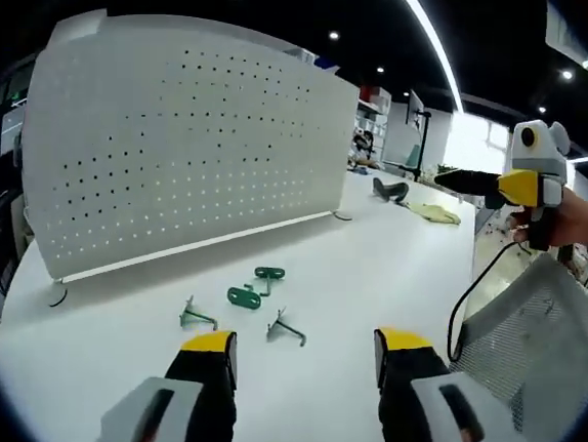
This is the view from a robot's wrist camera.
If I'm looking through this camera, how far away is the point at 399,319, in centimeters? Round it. Somewhere near 25cm.
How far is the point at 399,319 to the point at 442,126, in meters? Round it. Roughly 6.04m in a straight line.
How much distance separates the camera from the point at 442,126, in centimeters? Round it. I'd say 427cm.
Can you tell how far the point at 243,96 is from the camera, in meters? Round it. Its depth is about 0.32m.
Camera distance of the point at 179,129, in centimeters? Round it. I'd say 27cm.
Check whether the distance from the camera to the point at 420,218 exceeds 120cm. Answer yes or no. no
